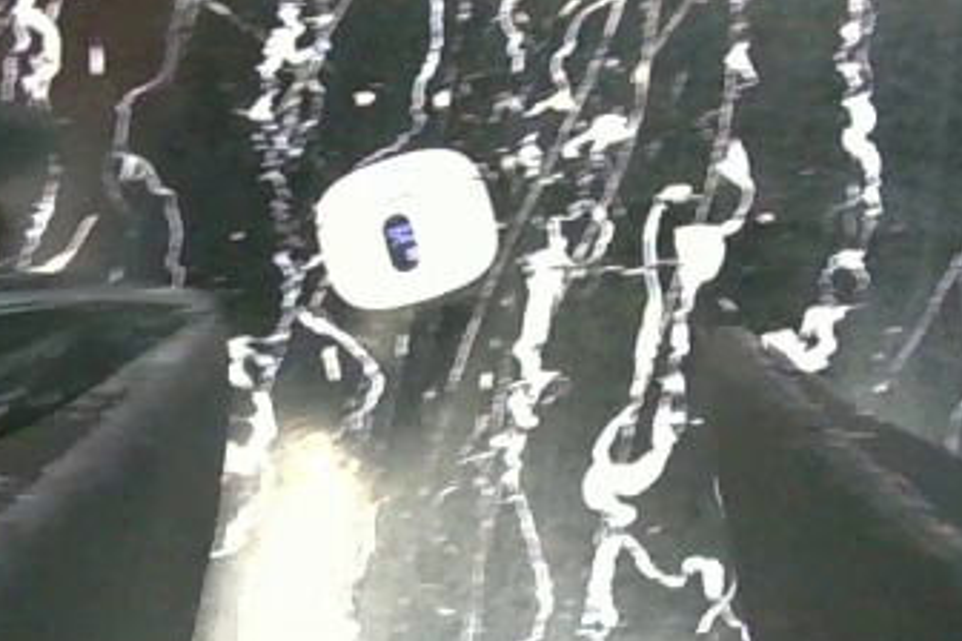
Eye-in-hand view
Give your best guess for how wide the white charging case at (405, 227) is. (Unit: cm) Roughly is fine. 6cm
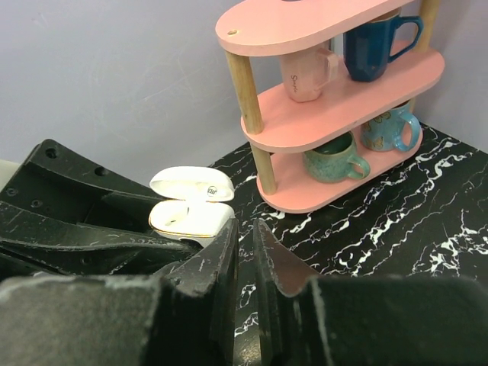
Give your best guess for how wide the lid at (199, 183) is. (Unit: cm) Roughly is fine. 2cm
